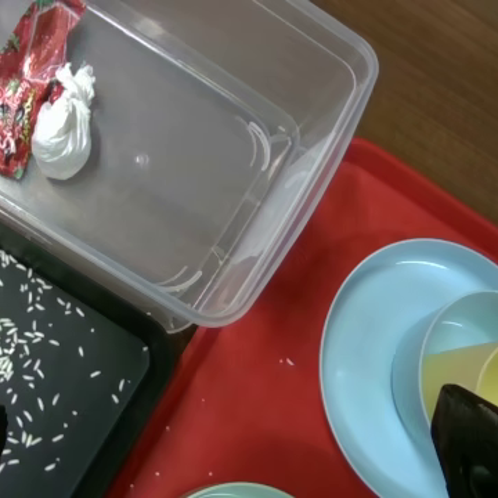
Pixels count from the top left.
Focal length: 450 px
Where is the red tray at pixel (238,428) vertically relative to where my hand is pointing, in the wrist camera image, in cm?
15.3 centimeters down
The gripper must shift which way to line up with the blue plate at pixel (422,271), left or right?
right
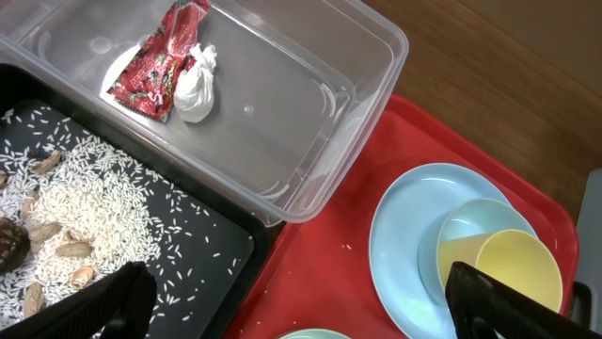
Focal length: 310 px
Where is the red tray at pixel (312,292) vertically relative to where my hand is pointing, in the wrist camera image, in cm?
15.4 centimeters down
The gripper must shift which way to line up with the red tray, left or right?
right
